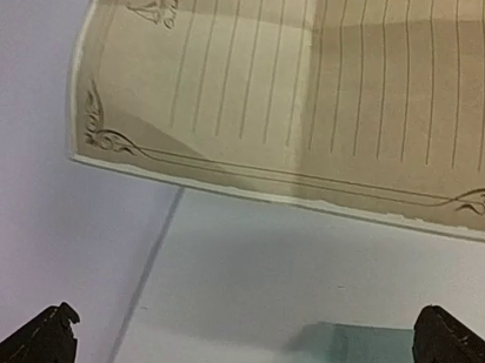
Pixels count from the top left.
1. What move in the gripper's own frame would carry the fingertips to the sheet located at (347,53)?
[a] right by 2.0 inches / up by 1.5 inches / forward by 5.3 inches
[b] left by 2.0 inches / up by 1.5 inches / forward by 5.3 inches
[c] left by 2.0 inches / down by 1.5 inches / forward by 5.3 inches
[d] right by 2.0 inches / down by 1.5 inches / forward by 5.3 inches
[a] right by 2.0 inches / up by 1.5 inches / forward by 5.3 inches
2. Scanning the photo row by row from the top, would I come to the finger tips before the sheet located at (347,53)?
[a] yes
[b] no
[b] no
